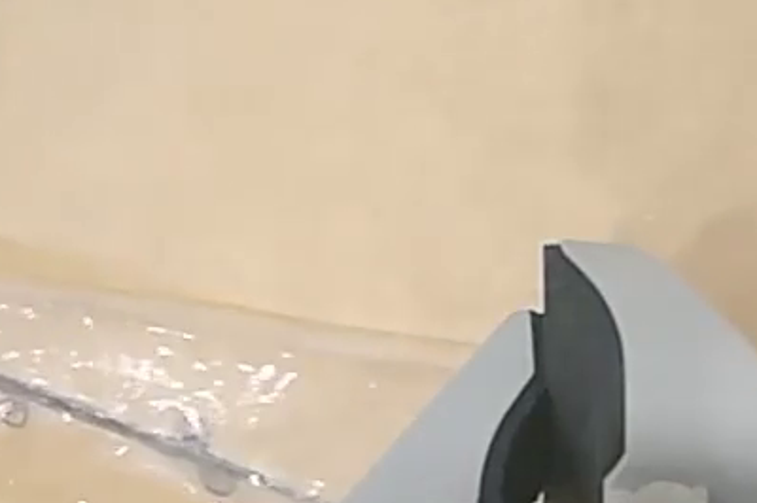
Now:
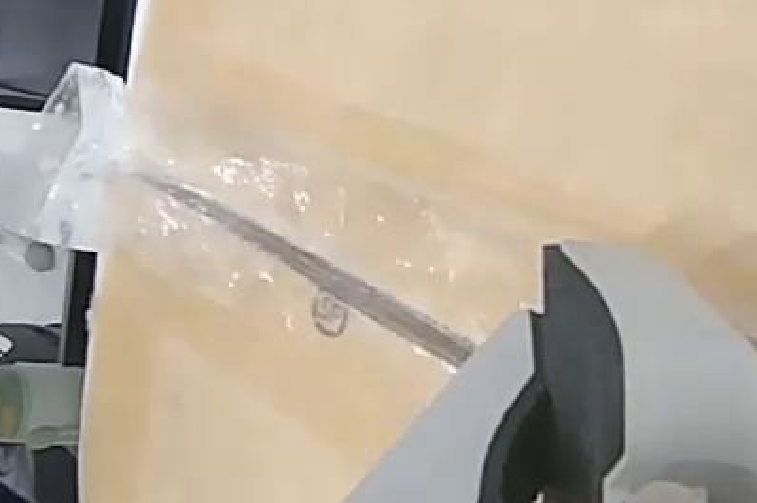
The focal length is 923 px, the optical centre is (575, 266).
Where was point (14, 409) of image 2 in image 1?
out of view
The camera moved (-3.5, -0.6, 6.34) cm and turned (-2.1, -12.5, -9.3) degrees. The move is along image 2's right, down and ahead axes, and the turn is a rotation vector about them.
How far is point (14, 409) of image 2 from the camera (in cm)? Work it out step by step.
In image 1: out of view, so can't triangulate
Estimated depth ≈ 84.8 cm
